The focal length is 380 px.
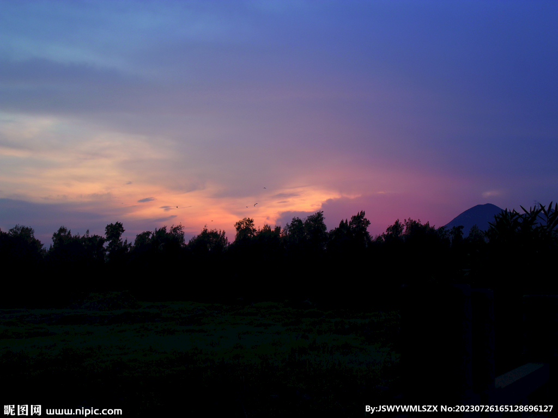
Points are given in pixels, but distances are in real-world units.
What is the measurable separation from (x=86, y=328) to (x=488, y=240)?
1743 cm

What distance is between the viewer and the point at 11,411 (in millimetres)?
6070

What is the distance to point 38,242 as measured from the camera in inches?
2753

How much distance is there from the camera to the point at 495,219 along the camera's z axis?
661cm

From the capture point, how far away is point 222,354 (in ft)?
34.5

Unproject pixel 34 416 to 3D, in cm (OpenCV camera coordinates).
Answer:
(-371, 316, 584)

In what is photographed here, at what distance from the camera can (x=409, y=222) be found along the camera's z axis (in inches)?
1614

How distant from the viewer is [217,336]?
14.2 metres

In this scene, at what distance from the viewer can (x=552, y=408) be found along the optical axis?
410 centimetres

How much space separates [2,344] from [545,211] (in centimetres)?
1620

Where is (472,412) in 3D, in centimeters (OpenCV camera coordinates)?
(128, 135, 254)

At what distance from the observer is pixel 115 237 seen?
63.8 m

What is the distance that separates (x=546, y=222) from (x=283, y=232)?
53.5 meters

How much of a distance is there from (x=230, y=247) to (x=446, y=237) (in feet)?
68.9

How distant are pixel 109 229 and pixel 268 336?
186 ft

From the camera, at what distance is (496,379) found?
3496 mm

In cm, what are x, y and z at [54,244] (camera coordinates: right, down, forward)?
(-3278, 522, 5625)
